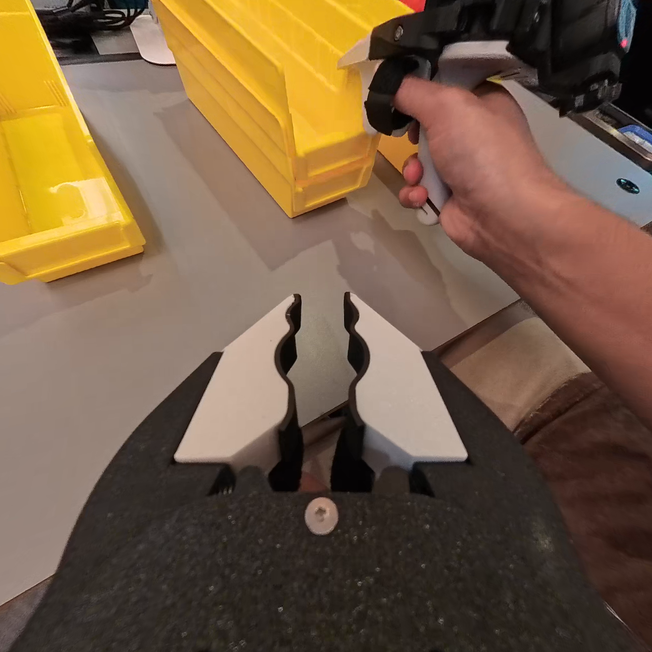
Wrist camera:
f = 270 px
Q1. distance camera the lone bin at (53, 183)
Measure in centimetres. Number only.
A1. 28

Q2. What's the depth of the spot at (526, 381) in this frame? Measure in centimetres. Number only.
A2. 29

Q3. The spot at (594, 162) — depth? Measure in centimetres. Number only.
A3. 44

